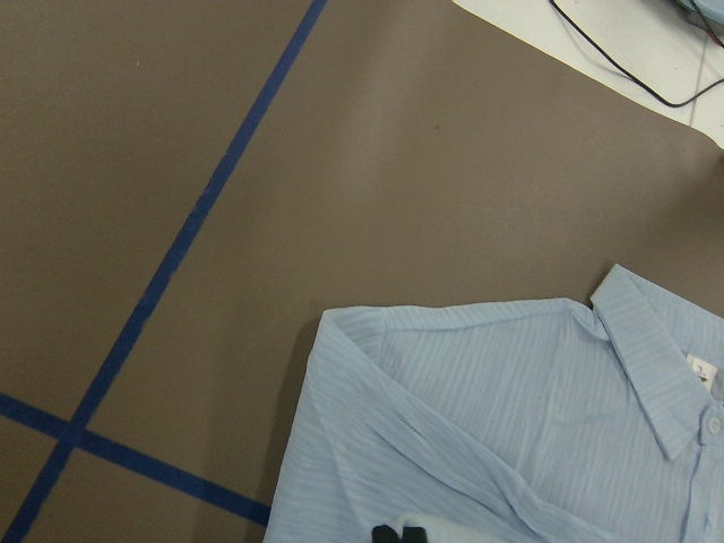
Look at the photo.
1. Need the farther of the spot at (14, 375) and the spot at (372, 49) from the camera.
spot at (372, 49)
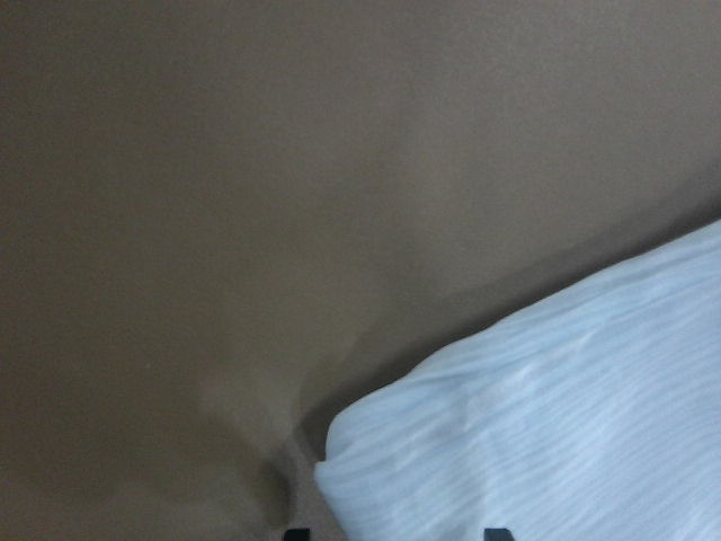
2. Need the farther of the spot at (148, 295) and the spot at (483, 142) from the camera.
spot at (483, 142)
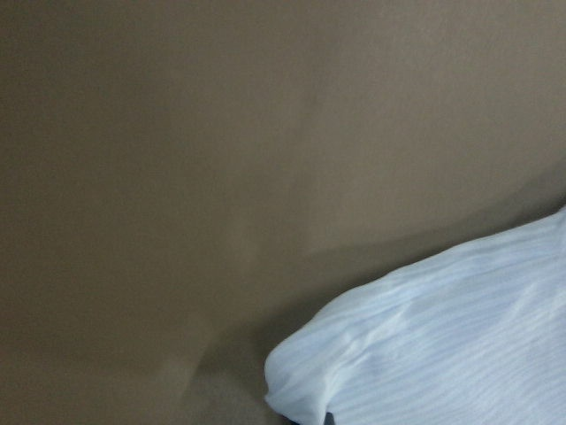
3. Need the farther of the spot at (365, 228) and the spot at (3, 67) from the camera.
spot at (365, 228)
